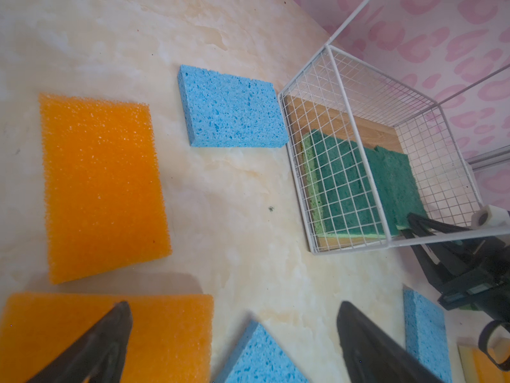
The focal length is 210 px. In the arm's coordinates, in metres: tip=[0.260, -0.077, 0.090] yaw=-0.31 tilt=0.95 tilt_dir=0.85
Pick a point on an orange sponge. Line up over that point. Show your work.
Orange sponge: at (166, 331)
Where the gripper would land: (183, 303)
Gap right in the image ≈ -0.010 m
Gap up in the image ≈ -0.014 m
Image right, in the arm's axes = (cos(yaw), sin(yaw)) = (cos(-0.31), sin(-0.31)) = (0.952, -0.305)
Image up, in the arm's axes = (-sin(yaw), cos(yaw)) = (0.305, 0.952)
Move = gap right × image right + gap up × image up = -0.010 × (0.952, -0.305) + (-0.014) × (0.305, 0.952) = (-0.014, -0.010) m
Goal = tip + move = (0.260, -0.077) + (-0.014, -0.010) = (0.246, -0.087) m
Length of the move = √((-0.014)² + (-0.010)²) = 0.017 m
Lined up to begin with (within 0.02 m)? 0.017 < 0.02, so yes
